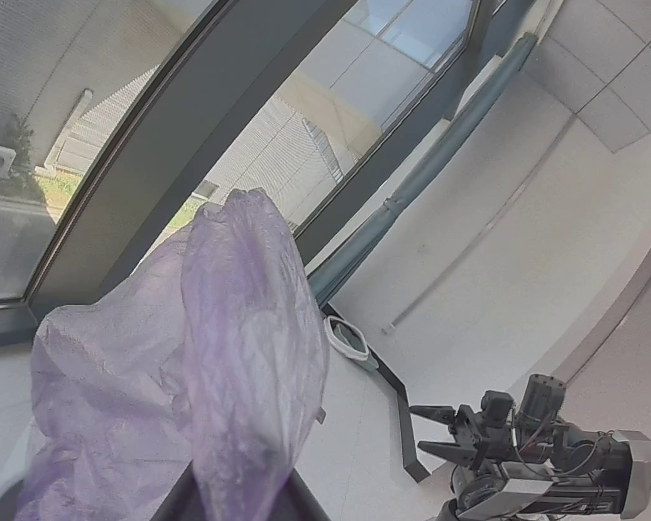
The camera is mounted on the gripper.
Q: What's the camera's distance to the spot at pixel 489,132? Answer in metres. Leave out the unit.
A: 2.818
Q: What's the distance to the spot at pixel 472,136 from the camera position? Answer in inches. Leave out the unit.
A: 112.0
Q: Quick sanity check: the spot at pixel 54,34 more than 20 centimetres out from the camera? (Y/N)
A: Y
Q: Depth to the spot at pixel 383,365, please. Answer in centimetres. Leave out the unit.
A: 292.6
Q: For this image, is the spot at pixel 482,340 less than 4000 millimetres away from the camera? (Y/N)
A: Y
